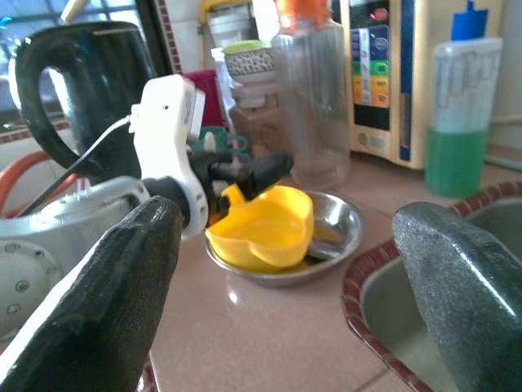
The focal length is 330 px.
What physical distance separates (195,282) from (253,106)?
272 mm

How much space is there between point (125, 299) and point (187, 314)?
0.833 ft

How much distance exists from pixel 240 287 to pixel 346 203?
14.4cm

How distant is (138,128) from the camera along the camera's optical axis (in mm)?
262

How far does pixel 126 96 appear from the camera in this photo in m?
0.469

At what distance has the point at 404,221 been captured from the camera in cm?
9.2

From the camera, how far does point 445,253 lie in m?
0.073

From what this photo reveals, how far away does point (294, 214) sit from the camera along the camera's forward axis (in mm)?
329

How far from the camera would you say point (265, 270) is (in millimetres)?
288

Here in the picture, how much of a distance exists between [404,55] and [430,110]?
7.3 cm

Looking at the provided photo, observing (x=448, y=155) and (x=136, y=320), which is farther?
(x=448, y=155)

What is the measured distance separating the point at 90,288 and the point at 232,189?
268 mm

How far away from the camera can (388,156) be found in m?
0.463

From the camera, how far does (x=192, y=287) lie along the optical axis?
32.7 centimetres

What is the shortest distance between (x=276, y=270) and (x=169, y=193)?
0.115 m

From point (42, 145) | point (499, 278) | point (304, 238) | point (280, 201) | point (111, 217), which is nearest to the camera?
point (499, 278)

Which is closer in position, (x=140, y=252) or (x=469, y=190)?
(x=140, y=252)

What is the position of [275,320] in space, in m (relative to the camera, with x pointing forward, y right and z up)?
(0.273, 0.012, -0.108)

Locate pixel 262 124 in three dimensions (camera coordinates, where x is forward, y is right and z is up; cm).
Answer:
(49.0, 0.2, 10.0)

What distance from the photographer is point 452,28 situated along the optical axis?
1.118ft

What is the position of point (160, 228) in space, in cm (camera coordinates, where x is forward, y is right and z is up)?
(8.2, -2.5, -0.9)

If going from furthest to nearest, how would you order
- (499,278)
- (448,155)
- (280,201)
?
(448,155), (280,201), (499,278)

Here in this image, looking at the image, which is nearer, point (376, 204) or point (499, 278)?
point (499, 278)
